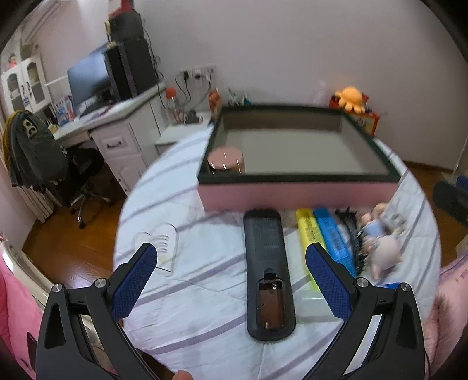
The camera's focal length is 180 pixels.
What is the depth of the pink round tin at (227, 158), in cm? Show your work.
Physical size ≈ 4.4 cm
Edges: (207, 158), (243, 159)
Size in pixels = √((243 − 207)² + (159 − 158)²) = 36 px
Distance = focal length × physical size ÷ size in pixels = 180 × 4.4 ÷ 36 = 22.0 cm
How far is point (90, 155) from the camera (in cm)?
106.7
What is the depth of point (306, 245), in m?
0.173
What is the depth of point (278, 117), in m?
0.352
